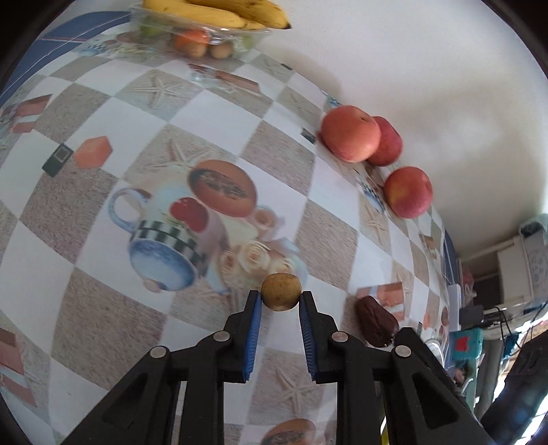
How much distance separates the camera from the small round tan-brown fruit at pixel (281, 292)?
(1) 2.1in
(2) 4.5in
2
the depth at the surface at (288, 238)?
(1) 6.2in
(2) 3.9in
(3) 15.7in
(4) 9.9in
1
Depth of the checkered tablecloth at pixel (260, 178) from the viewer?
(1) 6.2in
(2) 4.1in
1
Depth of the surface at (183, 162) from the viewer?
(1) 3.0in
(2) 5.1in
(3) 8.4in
2
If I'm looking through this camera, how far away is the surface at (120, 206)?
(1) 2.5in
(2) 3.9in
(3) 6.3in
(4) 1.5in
2
